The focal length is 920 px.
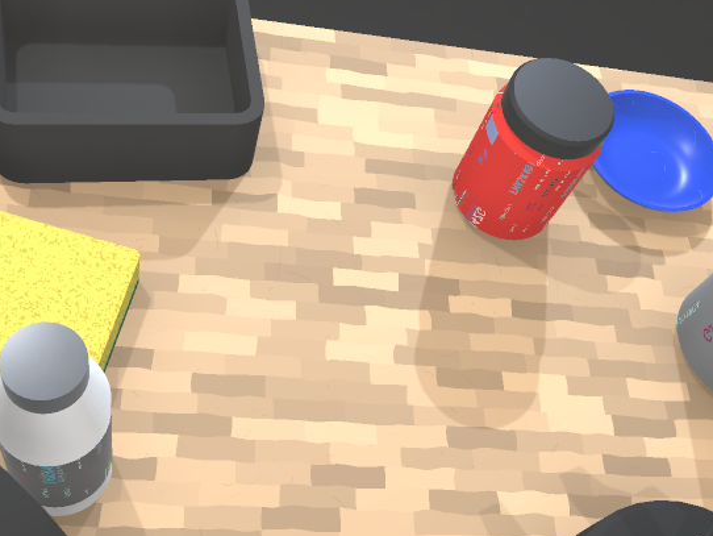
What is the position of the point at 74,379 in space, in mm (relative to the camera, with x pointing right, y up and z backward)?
(-99, -39, -321)

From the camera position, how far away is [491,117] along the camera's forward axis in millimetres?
493

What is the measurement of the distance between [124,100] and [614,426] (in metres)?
0.332

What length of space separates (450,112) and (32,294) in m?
0.287

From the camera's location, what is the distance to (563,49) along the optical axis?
1.716 metres

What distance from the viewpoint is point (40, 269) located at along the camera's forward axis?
1.444 feet

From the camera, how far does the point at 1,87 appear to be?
49.0cm

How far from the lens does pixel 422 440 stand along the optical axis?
1.550 feet

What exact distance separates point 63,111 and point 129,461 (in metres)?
0.208

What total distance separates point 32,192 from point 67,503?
177 mm

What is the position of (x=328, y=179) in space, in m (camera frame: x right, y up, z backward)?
(-0.017, 0.052, -0.541)

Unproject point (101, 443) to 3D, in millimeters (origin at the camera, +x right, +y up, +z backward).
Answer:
(-102, -70, -367)

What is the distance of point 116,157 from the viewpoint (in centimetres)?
48.9

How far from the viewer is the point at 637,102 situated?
0.610 m

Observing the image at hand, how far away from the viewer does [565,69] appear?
0.493 metres

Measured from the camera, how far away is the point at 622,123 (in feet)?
2.003
